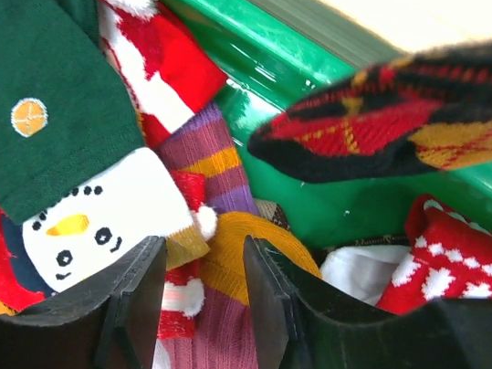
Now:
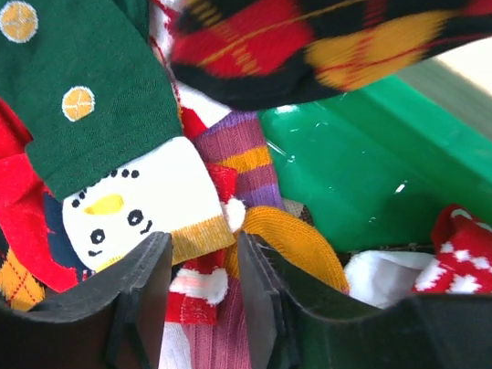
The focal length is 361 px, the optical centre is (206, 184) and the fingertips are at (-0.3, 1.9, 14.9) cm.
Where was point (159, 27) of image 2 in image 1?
[111, 28]
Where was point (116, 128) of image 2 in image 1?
[72, 143]
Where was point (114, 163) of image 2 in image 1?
[74, 182]
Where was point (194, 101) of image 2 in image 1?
[155, 106]
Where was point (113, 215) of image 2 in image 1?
[79, 234]
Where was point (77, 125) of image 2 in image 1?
[30, 141]
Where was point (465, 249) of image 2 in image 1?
[439, 243]
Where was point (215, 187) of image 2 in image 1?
[184, 196]
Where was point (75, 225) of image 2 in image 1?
[38, 248]
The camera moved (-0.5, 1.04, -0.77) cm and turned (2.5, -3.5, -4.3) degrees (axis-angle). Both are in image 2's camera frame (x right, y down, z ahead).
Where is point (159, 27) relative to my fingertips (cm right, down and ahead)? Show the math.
Match in image 1: (111, 28)
Lens distortion: small
With the camera's turn undone = (111, 28) rotated by (-2.5, 3.5, 4.3) degrees = (147, 43)
Shift in y = 43 - 27 = 16 px
Pixels from centre = 43 - 184 = -141 px
Depth = (focal length * move down - pixels from centre * move ahead) / shift = (361 * 1.04 - (-141) * (-0.77)) / 16 = (375.44 - 108.57) / 16 = 266.87 / 16 = 16.7 cm
Right of the camera = (x - centre x) * depth / focal length = (159 - 206) * 16.7 / 361 = -2.2 cm
Down from the camera = (y - centre y) * depth / focal length = (27 - 184) * 16.7 / 361 = -7.3 cm
Offset = (right, down, depth) - fingertips = (-2.2, -7.3, 16.7) - (-0.3, 1.9, 14.9) = (-1.9, -9.2, 1.8) cm
Would the fingertips close on that exact spot? no
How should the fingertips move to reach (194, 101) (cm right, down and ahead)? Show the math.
Match in image 1: (155, 106)
Lens distortion: small
With the camera's turn undone = (155, 106) rotated by (-2.5, 3.5, 4.3) degrees = (183, 120)
Shift in y = 120 - 101 = 19 px
Pixels from centre = 120 - 184 = -64 px
Depth = (focal length * move down - pixels from centre * move ahead) / shift = (361 * 1.04 - (-64) * (-0.77)) / 19 = (375.44 - 49.28) / 19 = 326.16 / 19 = 17.2 cm
Right of the camera = (x - centre x) * depth / focal length = (194 - 206) * 17.2 / 361 = -0.6 cm
Down from the camera = (y - centre y) * depth / focal length = (101 - 184) * 17.2 / 361 = -4.0 cm
Offset = (right, down, depth) - fingertips = (-0.6, -4.0, 17.2) - (-0.3, 1.9, 14.9) = (-0.3, -5.9, 2.3) cm
Would the fingertips close on that exact spot? no
